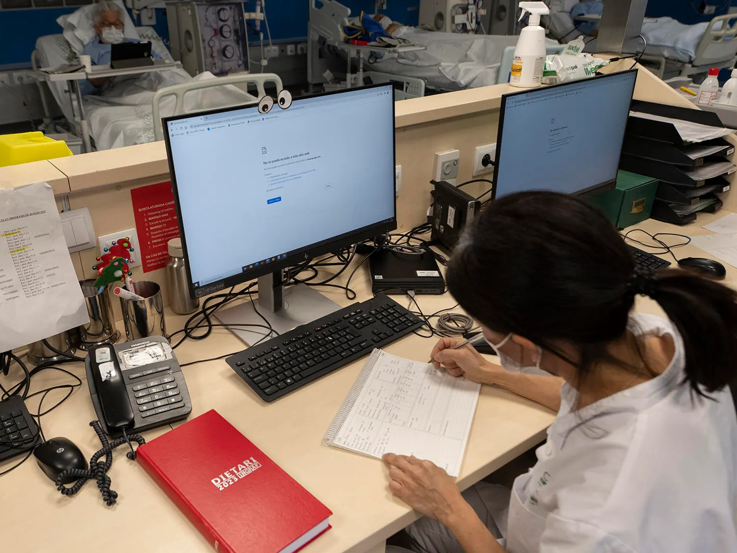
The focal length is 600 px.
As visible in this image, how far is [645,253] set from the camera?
161 centimetres

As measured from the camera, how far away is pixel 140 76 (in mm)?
3816

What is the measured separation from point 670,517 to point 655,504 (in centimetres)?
3

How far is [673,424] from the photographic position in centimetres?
69

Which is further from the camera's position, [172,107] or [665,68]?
[665,68]

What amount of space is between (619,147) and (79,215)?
1432 millimetres

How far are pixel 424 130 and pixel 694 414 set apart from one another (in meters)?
1.09

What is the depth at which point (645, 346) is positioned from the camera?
758 millimetres

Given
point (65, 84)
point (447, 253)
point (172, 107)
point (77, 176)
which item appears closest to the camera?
point (77, 176)

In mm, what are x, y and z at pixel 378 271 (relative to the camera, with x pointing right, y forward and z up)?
(27, 1463, 12)

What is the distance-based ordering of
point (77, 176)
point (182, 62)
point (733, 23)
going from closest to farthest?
point (77, 176)
point (182, 62)
point (733, 23)

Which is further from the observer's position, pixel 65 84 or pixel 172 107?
pixel 65 84

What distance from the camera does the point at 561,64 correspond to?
1849 millimetres

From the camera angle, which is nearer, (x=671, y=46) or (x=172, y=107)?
(x=172, y=107)

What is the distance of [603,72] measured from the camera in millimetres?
2034

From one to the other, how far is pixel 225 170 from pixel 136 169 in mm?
229

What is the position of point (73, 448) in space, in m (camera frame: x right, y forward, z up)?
(-0.44, 0.93, -0.26)

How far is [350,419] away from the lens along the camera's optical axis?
1.02 m

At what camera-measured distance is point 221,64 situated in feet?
14.2

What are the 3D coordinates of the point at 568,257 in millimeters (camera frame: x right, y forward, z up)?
(220, 644, 21)

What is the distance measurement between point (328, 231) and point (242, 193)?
232mm

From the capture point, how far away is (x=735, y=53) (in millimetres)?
5070

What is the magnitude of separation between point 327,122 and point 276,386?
521mm
